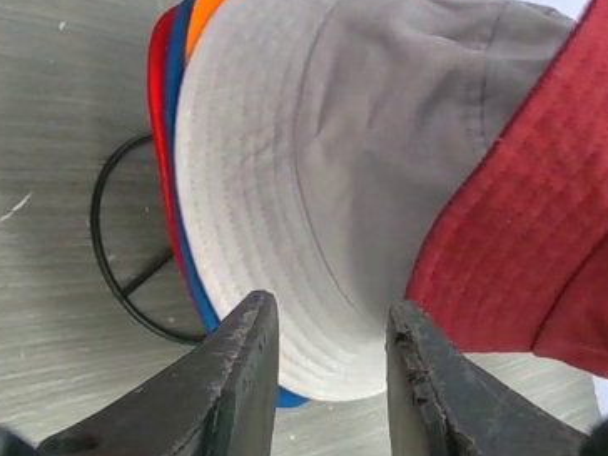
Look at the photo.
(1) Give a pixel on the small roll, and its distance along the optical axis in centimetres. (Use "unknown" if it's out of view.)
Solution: unknown
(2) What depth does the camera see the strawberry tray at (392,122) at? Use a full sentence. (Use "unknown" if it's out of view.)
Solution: unknown
